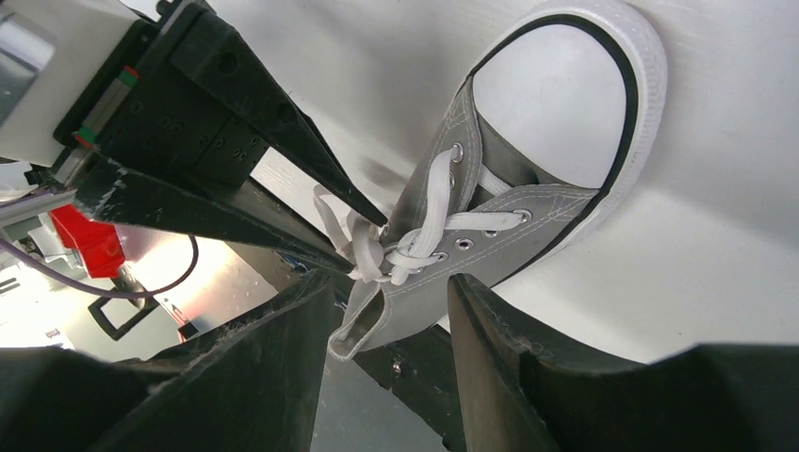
I need to move sideways to line up with the shoe located at (528, 169), and the move is 0.058 m right.
For the fingertips to be even with the shoe located at (528, 169), the arm must advance 0.045 m.
